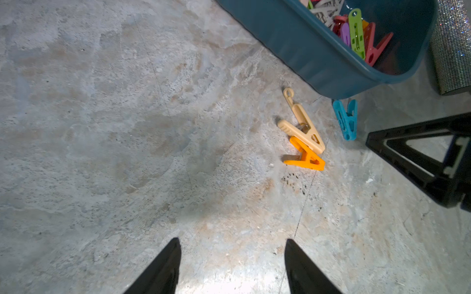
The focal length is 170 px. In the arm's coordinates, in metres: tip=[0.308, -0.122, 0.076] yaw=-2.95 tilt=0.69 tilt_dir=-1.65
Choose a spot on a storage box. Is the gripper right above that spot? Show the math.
Storage box: at (305, 50)
Where the gripper would land: (217, 218)
Error right in the image ≈ 0.080 m
Error up in the image ≈ 0.154 m
Image right, in the arm's axes = (cos(yaw), sin(yaw)) = (cos(-2.95), sin(-2.95)) = (-0.982, -0.190)
Image up, in the arm's axes = (-sin(yaw), cos(yaw)) = (0.190, -0.982)
Move = error right · image right + error up · image up = 0.080 · (-0.982, -0.190) + 0.154 · (0.190, -0.982) = (-0.049, -0.166) m
Target = tip + move = (0.308, -0.122) + (-0.049, -0.166) = (0.259, -0.288) m
Length of the move = √((-0.049)² + (-0.166)²) = 0.173 m
Lined up (within 0.02 m)? 0.173 ≥ 0.02, so no
